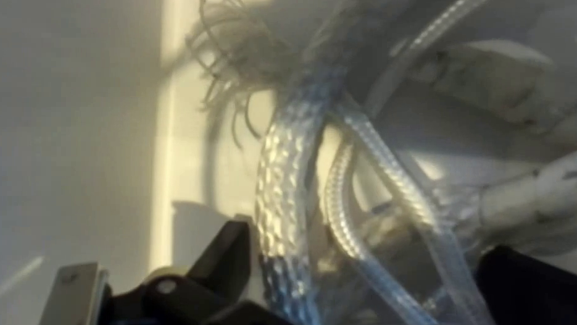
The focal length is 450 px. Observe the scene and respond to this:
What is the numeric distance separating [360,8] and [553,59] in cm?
5.8

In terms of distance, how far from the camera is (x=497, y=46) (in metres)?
0.138

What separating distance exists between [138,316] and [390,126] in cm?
9.4

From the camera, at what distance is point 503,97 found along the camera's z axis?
13.7 cm

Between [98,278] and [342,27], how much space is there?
0.096 m

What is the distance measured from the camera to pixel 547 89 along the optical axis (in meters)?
0.132

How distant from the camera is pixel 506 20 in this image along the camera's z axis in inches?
5.33

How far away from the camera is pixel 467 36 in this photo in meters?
0.138

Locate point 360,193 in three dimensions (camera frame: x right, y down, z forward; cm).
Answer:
(2.4, 1.0, 14.9)

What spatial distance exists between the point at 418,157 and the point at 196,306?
0.085 m

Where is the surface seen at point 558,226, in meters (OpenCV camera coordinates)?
(0.078, 0.019, 0.133)

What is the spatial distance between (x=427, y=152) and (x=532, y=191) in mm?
32

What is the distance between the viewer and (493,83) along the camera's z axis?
137mm

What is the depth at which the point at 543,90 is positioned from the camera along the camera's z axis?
0.435 feet

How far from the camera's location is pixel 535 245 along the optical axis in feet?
0.450

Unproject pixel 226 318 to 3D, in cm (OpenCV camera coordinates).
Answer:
(-1.3, 3.2, 9.1)

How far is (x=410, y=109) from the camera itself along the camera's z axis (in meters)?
0.147

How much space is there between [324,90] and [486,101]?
0.049 metres
